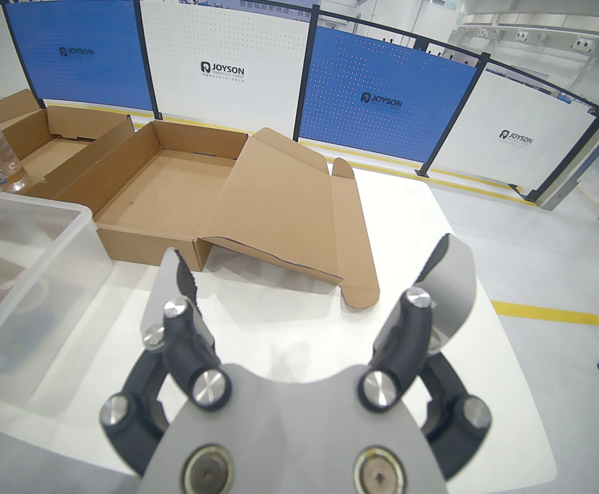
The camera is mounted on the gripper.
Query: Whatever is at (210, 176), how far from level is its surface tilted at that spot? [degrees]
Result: 0°.
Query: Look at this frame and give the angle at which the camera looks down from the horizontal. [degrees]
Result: 49°.
